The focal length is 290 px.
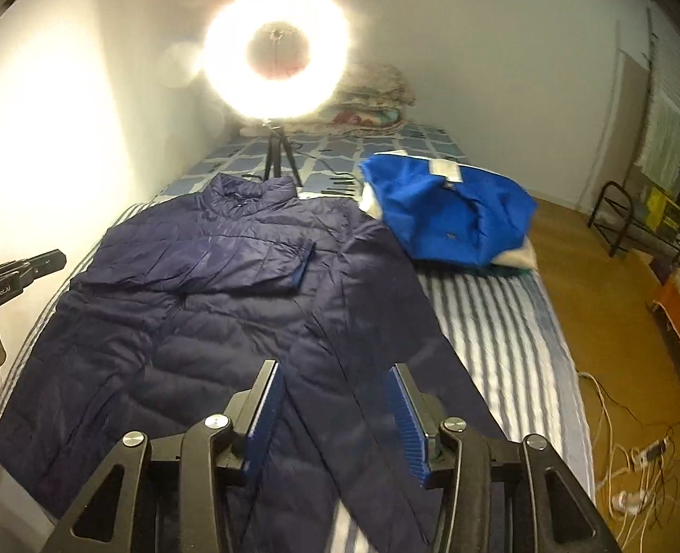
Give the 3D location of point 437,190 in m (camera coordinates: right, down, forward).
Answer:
(0.161, -0.142, 0.444)

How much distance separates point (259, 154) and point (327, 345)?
30.15 inches

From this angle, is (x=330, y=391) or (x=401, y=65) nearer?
(x=330, y=391)

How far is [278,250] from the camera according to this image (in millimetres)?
443

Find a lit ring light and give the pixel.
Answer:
(276, 55)

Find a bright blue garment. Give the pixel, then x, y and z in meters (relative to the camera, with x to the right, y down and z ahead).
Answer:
(452, 215), at (0.175, -0.096, 0.418)

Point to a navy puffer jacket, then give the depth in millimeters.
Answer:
[217, 295], 385 millimeters

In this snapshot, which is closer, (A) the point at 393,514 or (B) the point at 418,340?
(A) the point at 393,514

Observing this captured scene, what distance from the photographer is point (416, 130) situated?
1205 mm

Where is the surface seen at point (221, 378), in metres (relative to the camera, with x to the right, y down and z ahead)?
(-0.128, 0.110, 0.280)

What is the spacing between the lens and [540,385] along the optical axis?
0.983 ft

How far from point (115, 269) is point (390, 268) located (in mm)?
465

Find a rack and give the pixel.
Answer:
[626,215]

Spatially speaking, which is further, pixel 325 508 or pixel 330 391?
pixel 330 391

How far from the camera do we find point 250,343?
1.064ft

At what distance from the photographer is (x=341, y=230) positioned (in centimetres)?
48.2

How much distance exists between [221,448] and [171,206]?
642mm

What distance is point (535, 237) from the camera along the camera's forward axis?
47.65 inches

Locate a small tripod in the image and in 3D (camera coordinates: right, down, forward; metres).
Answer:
[274, 158], at (-0.151, -0.278, 0.629)

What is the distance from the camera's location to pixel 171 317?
34.2 centimetres

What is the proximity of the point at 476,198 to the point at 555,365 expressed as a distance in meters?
0.290

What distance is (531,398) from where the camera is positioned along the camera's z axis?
0.946ft
